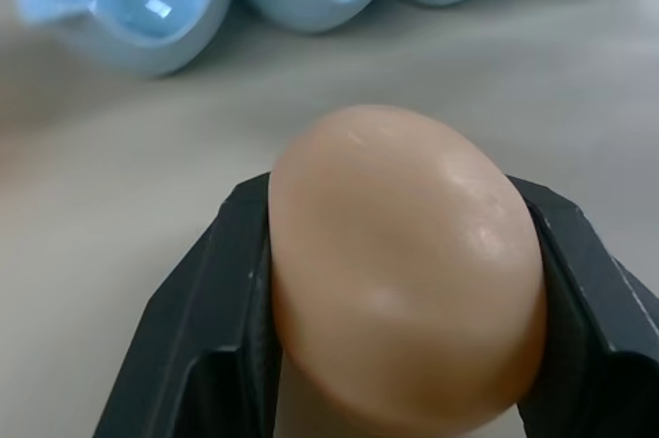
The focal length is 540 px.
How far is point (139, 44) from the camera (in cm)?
12.7
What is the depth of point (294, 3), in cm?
14.7
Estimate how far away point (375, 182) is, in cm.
7.2
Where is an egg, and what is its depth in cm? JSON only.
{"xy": [407, 263], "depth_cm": 6.6}
